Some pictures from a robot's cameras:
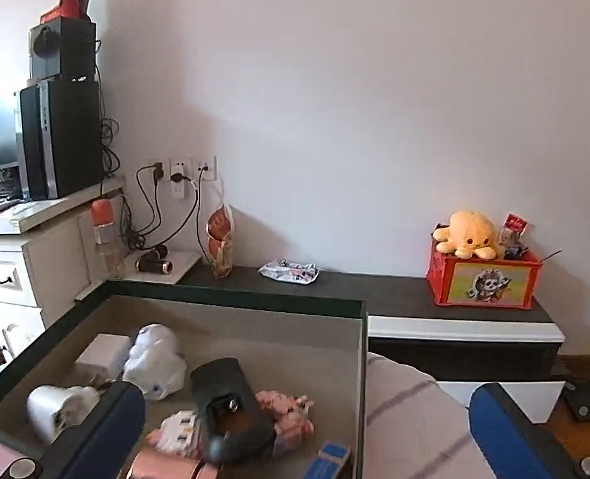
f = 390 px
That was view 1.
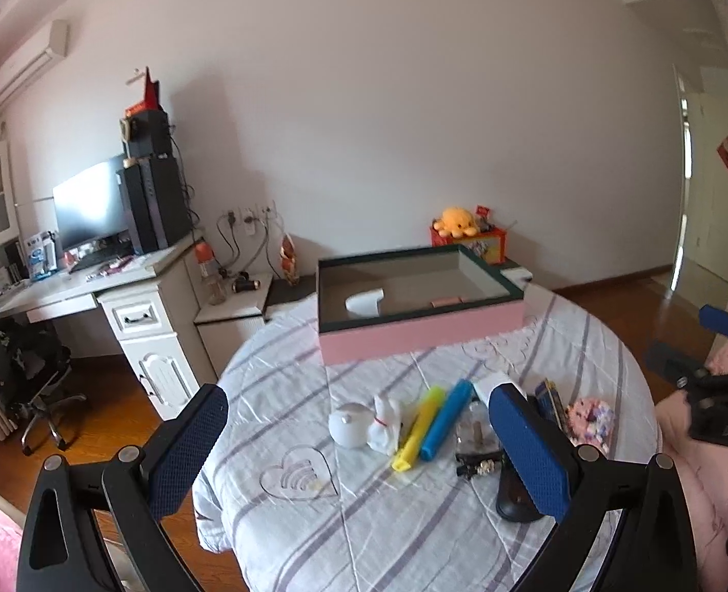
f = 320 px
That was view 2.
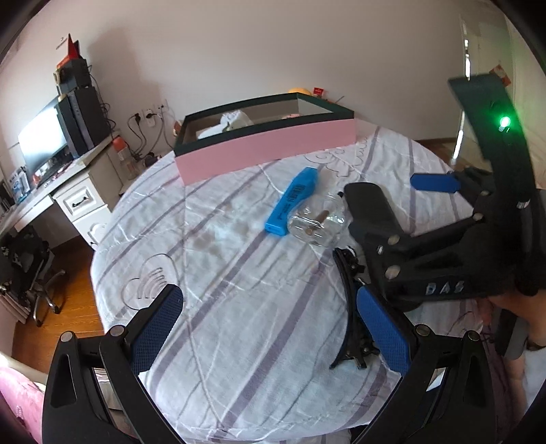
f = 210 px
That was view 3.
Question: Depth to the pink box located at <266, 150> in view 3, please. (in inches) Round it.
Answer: 11 inches.

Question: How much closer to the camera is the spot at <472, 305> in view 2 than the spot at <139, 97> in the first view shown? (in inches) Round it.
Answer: 33 inches.

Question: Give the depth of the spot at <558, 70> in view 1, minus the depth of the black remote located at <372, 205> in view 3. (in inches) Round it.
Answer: 32 inches.

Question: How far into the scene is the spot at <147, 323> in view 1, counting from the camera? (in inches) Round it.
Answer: 16 inches.

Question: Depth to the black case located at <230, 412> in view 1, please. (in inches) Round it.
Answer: 9 inches.

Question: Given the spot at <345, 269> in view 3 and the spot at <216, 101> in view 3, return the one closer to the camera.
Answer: The spot at <345, 269> in view 3.

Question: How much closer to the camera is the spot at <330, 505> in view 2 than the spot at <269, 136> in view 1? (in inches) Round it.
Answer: 40 inches.

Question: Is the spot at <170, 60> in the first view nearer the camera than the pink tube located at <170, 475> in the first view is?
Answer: Nope.

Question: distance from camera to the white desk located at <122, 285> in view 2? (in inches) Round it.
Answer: 35 inches.

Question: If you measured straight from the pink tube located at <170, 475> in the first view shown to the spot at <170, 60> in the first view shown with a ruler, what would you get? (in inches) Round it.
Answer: 51 inches.

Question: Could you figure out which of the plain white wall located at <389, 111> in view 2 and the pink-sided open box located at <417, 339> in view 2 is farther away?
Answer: The plain white wall.

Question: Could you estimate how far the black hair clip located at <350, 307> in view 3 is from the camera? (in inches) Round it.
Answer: 5 inches.

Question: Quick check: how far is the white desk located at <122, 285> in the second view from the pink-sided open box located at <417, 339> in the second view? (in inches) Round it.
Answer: 41 inches.

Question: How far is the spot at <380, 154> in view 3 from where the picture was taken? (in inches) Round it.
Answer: 11 inches.

